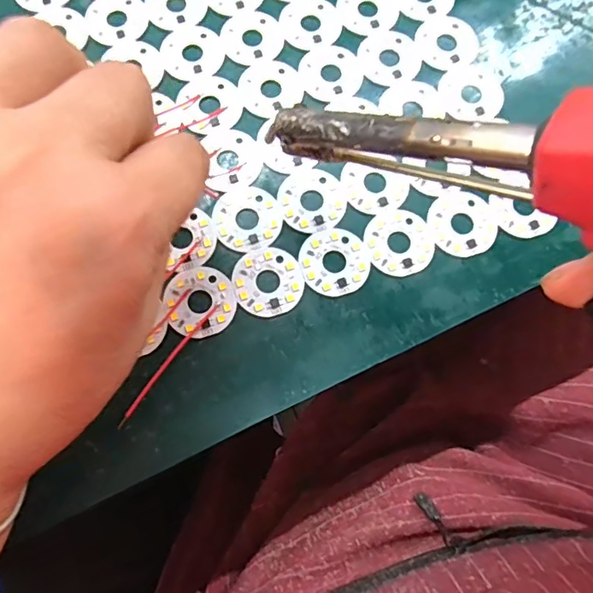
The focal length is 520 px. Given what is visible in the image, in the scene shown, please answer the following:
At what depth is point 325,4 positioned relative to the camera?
0.877 feet

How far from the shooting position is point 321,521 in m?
0.290

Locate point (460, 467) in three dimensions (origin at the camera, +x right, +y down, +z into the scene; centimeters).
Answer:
(9.5, 10.0, 30.7)

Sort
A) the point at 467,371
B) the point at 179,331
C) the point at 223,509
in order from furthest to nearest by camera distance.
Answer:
the point at 467,371, the point at 223,509, the point at 179,331

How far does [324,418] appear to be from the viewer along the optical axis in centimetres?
33.9

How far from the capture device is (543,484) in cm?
30.1

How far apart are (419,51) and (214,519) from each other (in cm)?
29.4

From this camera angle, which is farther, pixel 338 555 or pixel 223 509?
pixel 223 509

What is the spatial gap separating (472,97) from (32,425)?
0.238 m

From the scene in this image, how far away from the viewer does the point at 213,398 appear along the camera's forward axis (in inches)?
8.41

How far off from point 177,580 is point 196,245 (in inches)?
7.97

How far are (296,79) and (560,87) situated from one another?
130 millimetres

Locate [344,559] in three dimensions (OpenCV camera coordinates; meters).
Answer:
(0.024, 0.135, 0.265)

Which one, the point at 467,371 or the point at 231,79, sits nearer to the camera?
the point at 231,79

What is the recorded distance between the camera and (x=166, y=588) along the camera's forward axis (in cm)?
29.1

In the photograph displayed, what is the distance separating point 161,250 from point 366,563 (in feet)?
0.680

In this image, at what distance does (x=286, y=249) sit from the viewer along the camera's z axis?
0.231 m

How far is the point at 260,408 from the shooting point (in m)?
0.214

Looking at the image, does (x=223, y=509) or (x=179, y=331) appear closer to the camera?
(x=179, y=331)

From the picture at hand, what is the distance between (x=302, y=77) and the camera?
255 millimetres

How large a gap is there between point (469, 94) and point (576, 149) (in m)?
0.144

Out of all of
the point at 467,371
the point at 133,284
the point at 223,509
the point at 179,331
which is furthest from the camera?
the point at 467,371

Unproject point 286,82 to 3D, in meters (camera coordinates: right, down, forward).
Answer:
(-0.005, -0.104, 0.254)
